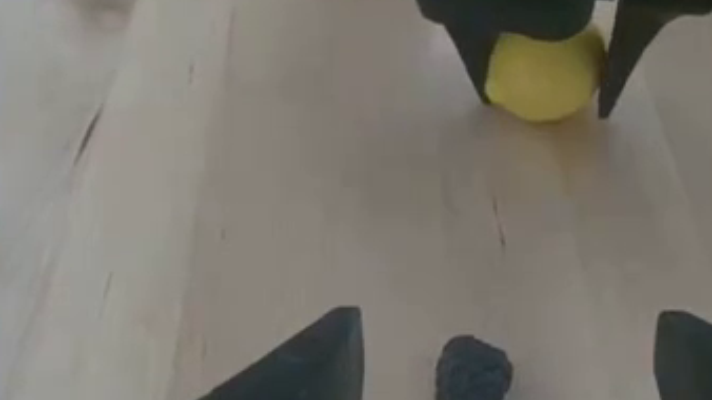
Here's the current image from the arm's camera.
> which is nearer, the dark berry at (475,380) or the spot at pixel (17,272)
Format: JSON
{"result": "dark berry at (475,380)"}
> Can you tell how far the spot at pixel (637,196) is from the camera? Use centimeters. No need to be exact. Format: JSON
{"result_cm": 25}
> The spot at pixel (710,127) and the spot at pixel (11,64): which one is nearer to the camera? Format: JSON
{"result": "spot at pixel (710,127)"}
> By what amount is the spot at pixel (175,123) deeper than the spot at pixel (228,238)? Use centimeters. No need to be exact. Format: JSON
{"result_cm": 4}
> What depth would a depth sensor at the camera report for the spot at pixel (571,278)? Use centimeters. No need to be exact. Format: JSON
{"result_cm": 23}
